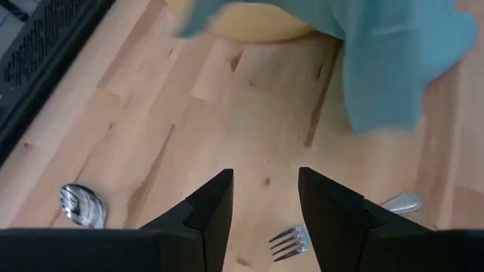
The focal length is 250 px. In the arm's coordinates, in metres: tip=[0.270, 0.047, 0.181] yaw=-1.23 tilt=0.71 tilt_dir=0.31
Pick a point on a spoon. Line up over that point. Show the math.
Spoon: pixel (82, 205)
Spot straight below the gripper: (250, 211)
Error right in the image ≈ -0.190 m
Error up in the image ≈ 0.005 m
Image right, in the arm's axes = (cos(yaw), sin(yaw)) = (cos(-1.23), sin(-1.23)) = (0.334, -0.942)
Image up, in the arm's axes = (-sin(yaw), cos(yaw)) = (0.942, 0.334)
Move = error right × image right + error up × image up = -0.190 × (0.334, -0.942) + 0.005 × (0.942, 0.334) = (-0.059, 0.181) m
Goal = tip + move = (0.270, 0.047) + (-0.059, 0.181) = (0.211, 0.228) m
Length of the move = √((-0.059)² + 0.181²) = 0.190 m
Already lined up (within 0.02 m)? 0.190 ≥ 0.02, so no
